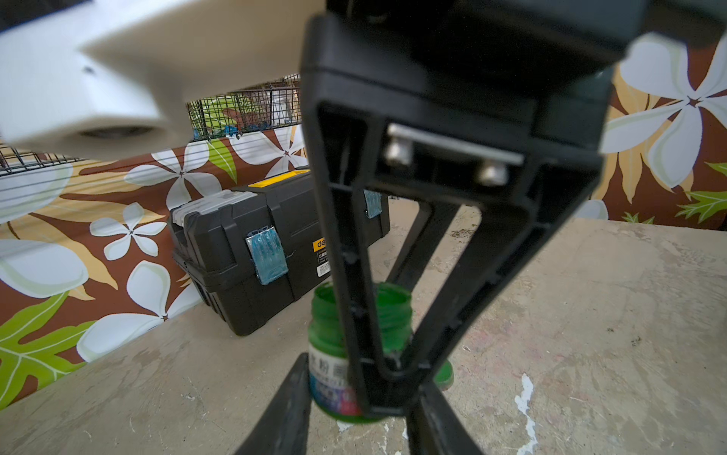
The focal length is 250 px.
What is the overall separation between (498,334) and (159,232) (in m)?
0.589

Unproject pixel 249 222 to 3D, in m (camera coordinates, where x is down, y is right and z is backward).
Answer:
(-0.003, -0.161, -0.366)

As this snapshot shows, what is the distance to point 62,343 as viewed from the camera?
0.412m

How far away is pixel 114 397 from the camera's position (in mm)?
333

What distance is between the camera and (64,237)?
1.308 ft

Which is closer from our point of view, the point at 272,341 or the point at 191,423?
the point at 191,423

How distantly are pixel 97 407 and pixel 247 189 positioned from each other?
33.1cm

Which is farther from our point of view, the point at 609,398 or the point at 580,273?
the point at 580,273

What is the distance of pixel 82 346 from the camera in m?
0.428

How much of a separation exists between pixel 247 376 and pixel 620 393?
39.9cm

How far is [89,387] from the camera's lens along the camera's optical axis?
0.358 metres

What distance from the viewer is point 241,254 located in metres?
0.355

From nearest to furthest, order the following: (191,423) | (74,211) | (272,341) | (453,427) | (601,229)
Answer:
1. (453,427)
2. (191,423)
3. (272,341)
4. (74,211)
5. (601,229)

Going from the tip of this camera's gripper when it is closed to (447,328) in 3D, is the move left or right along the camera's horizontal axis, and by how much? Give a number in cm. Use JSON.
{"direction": "right", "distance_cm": 2.3}

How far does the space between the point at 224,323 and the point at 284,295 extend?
4.46 inches

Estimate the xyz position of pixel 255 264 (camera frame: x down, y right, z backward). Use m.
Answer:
(0.054, -0.153, -0.366)

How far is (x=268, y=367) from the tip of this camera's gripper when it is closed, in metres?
0.294

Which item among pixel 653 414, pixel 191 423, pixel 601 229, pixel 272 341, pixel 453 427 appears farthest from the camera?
pixel 601 229

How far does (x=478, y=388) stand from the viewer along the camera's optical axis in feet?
0.864

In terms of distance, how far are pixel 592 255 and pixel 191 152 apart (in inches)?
29.49

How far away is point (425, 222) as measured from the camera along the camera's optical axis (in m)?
0.104

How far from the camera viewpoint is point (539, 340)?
0.986ft

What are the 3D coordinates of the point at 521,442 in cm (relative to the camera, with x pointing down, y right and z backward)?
(17.4, 13.7, -21.7)

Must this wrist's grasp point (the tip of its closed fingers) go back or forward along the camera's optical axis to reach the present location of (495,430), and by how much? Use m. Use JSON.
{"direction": "forward", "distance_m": 0.132}

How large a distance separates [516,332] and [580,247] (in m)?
0.254

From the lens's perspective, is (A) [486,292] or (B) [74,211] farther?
(B) [74,211]

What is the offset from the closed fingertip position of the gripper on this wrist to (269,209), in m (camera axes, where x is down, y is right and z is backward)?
(-0.072, -0.140, -0.292)
